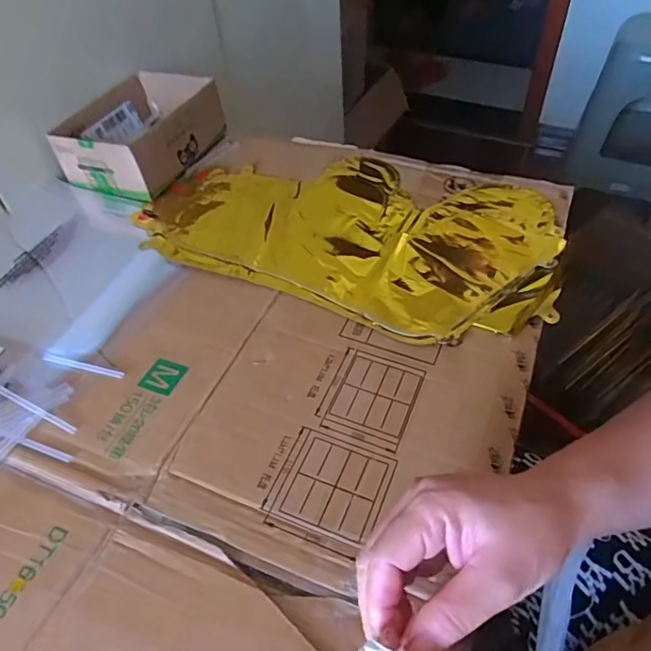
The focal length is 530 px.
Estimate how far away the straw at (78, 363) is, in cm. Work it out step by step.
Endpoints: (42, 356), (123, 378)
Physical span ≈ 7.4 cm
Span in pixels = √((123 - 42)² + (378 - 356)²) = 84 px
Depth = focal length · physical span / span in pixels = 530 · 7.4 / 84 = 46.7 cm
